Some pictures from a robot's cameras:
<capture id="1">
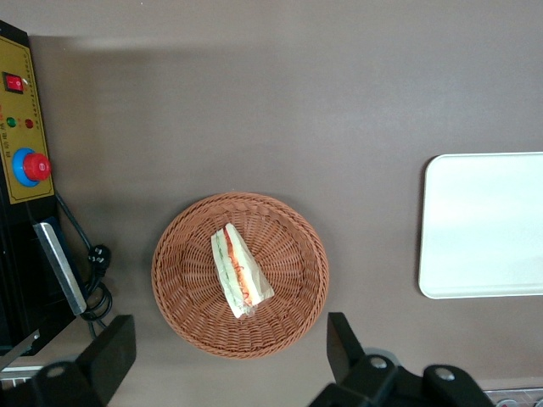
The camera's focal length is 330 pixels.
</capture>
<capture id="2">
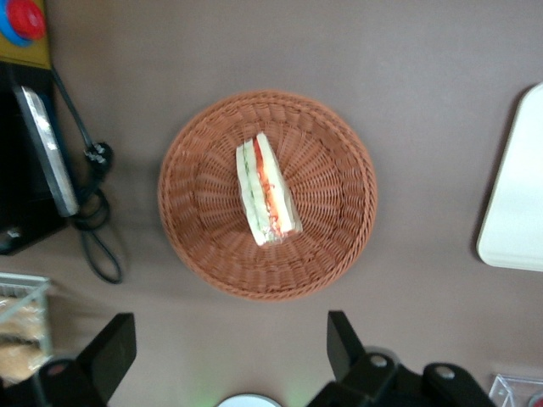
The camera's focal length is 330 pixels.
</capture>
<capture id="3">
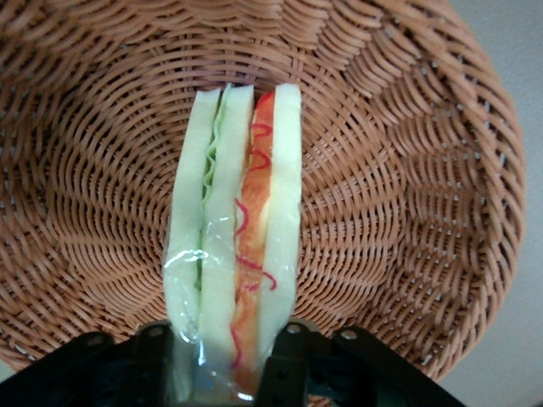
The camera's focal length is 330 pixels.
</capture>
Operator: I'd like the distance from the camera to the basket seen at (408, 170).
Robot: Approx. 176 millimetres.
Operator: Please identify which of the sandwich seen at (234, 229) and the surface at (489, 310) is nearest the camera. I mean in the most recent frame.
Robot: The sandwich seen at (234, 229).
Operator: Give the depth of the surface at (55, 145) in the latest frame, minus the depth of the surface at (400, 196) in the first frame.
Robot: -396 millimetres.
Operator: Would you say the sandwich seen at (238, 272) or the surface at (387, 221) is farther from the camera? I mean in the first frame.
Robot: The surface at (387, 221).
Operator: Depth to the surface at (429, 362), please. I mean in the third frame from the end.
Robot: Approx. 644 millimetres.
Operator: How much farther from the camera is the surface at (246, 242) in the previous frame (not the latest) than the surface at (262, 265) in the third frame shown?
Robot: 387 millimetres.
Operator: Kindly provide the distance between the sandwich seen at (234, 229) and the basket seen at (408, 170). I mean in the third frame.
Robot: Approx. 106 millimetres.
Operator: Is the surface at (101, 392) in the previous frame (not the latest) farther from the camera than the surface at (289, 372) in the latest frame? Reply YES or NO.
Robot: YES.
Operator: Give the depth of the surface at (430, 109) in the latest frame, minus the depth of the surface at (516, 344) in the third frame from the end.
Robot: -498 millimetres.
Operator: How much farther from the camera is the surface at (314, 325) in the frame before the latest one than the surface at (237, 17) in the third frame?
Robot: 412 millimetres.
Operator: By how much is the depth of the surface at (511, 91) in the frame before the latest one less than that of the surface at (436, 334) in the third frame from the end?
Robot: 193 millimetres.
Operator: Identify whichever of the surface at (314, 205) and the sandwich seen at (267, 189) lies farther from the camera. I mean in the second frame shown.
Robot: The surface at (314, 205).
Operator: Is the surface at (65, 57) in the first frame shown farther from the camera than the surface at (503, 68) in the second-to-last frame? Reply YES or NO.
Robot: YES.
